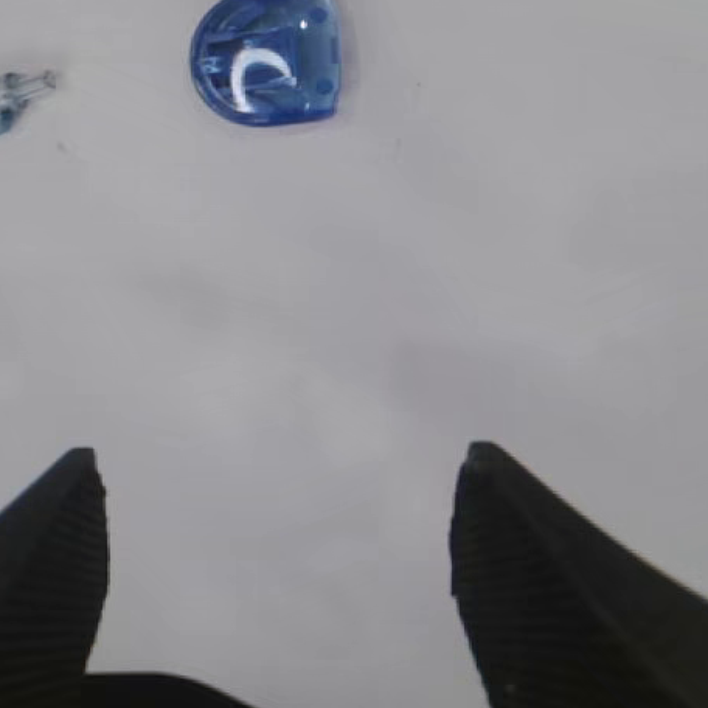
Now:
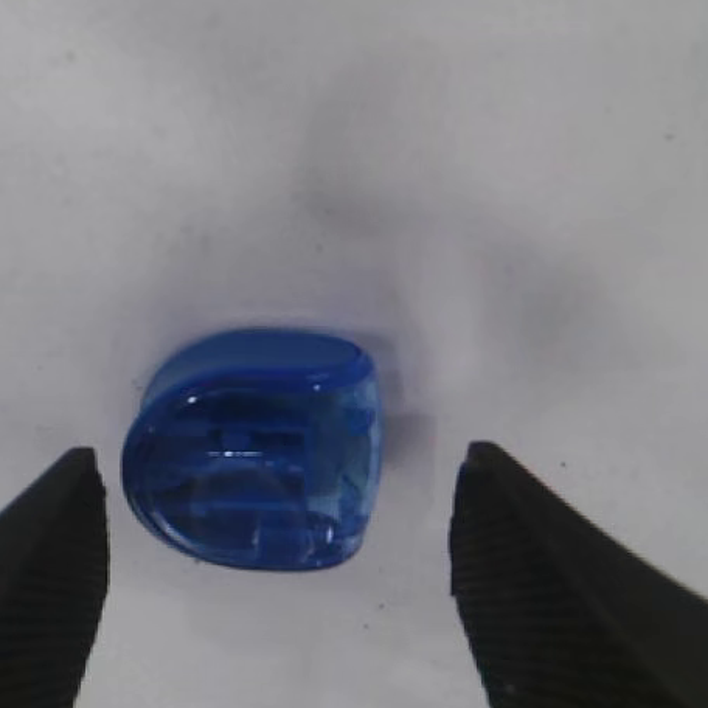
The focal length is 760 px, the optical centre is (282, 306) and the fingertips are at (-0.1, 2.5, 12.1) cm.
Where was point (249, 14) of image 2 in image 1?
out of view
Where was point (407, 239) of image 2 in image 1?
out of view
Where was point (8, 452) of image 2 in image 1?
[102, 87]
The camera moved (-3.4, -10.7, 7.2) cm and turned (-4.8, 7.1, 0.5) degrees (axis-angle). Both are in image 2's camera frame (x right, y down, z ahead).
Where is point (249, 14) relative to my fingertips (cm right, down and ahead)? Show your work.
Same point in image 1: out of view, so can't triangulate
Depth: about 11.1 cm
Right of the camera = (x - centre x) * depth / focal length = (249 - 282) * 11.1 / 760 = -0.5 cm
Down from the camera = (y - centre y) * depth / focal length = (14 - 306) * 11.1 / 760 = -4.3 cm
From the fingertips = (right, down, depth) - fingertips = (-0.5, -4.3, 11.1) - (-0.1, 2.5, 12.1) = (-0.4, -6.8, -1.0) cm
Would the fingertips close on that exact spot? no
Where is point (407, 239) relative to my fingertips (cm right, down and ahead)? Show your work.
Same point in image 1: out of view, so can't triangulate
Depth: about 12.2 cm
Right of the camera = (x - centre x) * depth / focal length = (407 - 282) * 12.2 / 760 = 2.0 cm
Down from the camera = (y - centre y) * depth / focal length = (239 - 306) * 12.2 / 760 = -1.1 cm
From the fingertips = (right, down, depth) - fingertips = (2.0, -1.1, 12.2) - (-0.1, 2.5, 12.1) = (2.1, -3.6, 0.1) cm
Would the fingertips close on that exact spot? no
